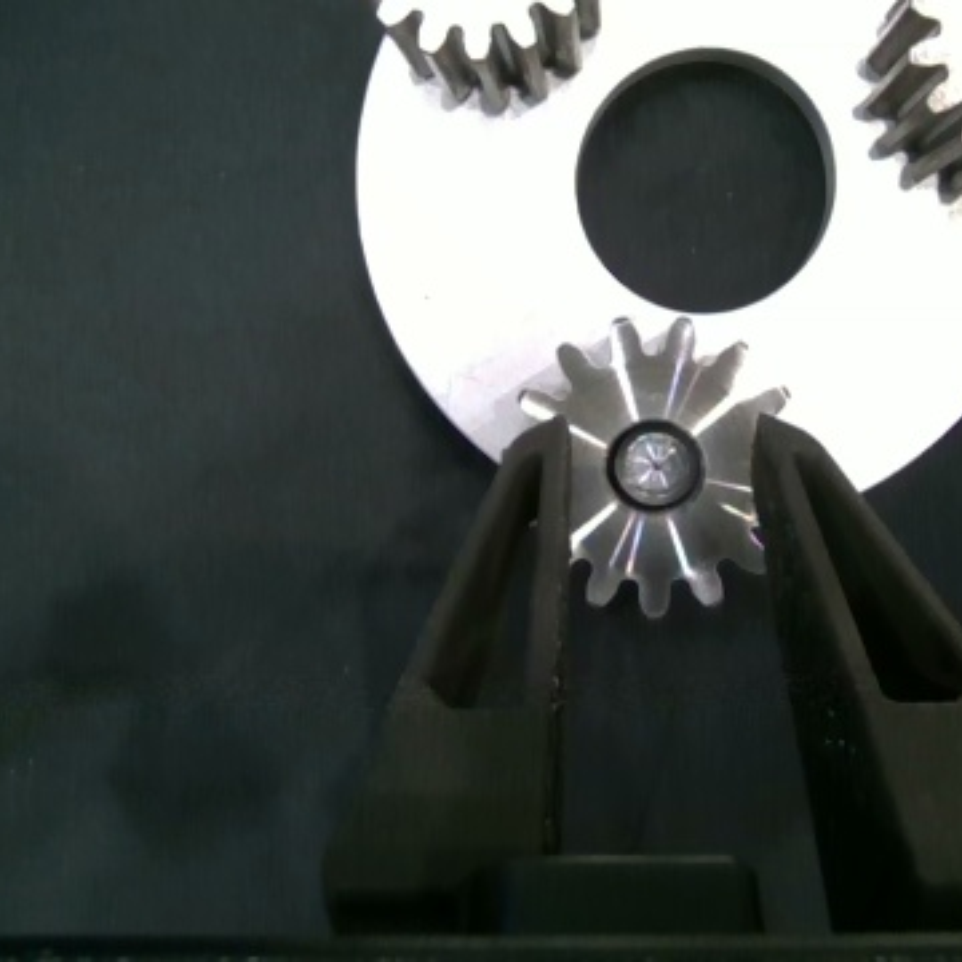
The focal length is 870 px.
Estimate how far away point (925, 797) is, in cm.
6.8
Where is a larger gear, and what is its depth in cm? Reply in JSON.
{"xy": [653, 501], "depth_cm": 13.4}
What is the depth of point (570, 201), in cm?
16.8
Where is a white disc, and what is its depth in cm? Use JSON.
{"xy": [941, 295], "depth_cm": 16.6}
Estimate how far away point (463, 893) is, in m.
0.06
